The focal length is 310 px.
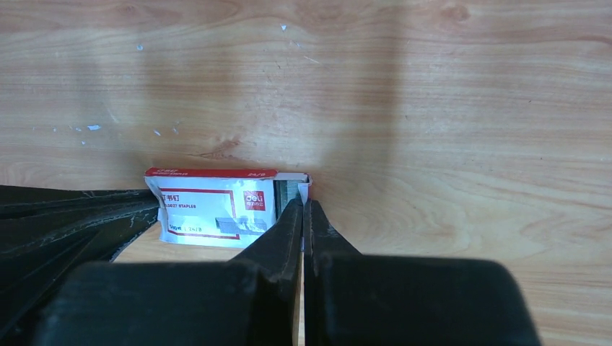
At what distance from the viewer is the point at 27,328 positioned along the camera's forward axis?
124 millimetres

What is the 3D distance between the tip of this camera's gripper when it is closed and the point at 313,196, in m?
0.013

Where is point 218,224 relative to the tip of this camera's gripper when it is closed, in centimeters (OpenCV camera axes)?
(-3.6, 0.8, 0.4)

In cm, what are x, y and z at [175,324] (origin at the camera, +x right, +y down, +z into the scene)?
(-1.3, 1.5, 3.0)

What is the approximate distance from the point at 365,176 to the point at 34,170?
0.641 feet

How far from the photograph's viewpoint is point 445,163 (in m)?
0.130

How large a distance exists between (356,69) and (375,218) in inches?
2.69

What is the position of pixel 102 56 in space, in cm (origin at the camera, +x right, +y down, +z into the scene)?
(-9.6, -5.5, 14.7)

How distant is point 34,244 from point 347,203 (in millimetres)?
121

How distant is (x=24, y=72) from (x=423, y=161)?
204 mm

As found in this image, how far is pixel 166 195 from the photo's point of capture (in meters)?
0.153

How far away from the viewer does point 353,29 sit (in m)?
0.119

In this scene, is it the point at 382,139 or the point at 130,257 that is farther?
the point at 130,257

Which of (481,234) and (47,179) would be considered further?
(47,179)

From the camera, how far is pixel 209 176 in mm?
146

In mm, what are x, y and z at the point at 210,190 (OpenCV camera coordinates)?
(-44, 9, 147)

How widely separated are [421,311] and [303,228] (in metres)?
0.076

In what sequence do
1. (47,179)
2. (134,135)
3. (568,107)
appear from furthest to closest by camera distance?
(47,179) > (134,135) > (568,107)

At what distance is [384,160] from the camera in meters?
0.135

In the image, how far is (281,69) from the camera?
0.429ft

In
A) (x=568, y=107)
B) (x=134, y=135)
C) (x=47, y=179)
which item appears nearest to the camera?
(x=568, y=107)

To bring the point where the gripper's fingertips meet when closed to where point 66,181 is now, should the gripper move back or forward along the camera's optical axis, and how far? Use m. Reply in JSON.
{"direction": "forward", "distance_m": 0.033}

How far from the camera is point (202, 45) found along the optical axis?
0.134m

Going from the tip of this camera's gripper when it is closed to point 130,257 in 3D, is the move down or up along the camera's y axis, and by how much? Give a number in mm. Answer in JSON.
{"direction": "down", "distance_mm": 37}

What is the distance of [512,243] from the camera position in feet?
0.447

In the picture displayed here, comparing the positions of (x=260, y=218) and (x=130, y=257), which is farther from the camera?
(x=130, y=257)
